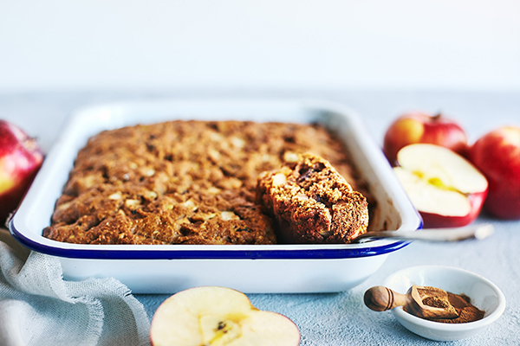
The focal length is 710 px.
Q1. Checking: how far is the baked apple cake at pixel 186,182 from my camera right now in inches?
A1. 17.1in

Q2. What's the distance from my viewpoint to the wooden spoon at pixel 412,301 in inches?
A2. 14.0in

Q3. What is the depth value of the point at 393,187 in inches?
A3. 16.2in

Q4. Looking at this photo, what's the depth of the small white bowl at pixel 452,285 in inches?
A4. 14.8in

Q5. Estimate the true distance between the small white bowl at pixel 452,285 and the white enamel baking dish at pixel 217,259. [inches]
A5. 5.0in

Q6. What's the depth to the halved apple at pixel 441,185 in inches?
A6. 18.1in

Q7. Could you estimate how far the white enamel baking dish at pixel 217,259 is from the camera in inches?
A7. 13.7in

